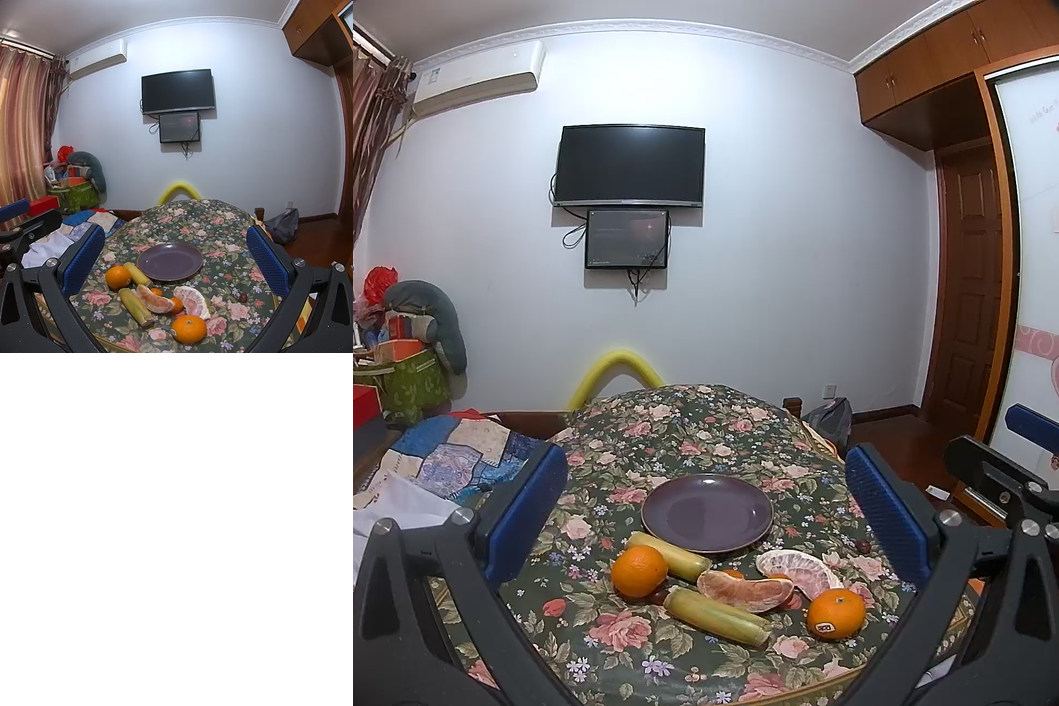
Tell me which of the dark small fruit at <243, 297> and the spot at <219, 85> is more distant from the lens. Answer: the spot at <219, 85>
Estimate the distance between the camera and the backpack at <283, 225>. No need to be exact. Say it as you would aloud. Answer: four feet
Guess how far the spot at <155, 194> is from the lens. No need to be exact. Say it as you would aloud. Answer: six feet
